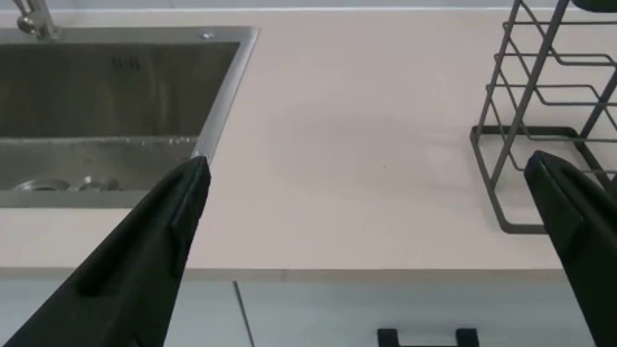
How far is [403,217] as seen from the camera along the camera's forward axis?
0.385m

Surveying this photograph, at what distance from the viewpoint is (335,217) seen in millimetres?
390

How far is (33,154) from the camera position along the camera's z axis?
76.2 cm

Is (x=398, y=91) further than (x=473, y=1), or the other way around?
(x=473, y=1)

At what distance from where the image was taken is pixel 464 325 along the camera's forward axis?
41.6cm

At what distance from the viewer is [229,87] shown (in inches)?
22.92

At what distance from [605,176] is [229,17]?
640mm

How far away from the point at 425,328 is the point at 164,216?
382 mm

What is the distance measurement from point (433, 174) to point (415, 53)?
27.8 centimetres

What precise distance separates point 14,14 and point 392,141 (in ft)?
2.448

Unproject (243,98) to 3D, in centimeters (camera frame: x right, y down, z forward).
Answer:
(-8.3, -9.6, 56.3)

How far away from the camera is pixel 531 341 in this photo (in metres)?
0.432

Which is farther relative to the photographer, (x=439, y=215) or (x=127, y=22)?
(x=127, y=22)

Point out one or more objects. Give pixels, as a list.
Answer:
- rack [602,72]

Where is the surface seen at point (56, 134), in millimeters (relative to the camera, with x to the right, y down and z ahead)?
(-442, -67, 786)

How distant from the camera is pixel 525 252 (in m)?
0.346

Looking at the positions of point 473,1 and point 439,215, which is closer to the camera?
point 439,215

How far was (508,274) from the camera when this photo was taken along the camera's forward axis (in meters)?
0.331
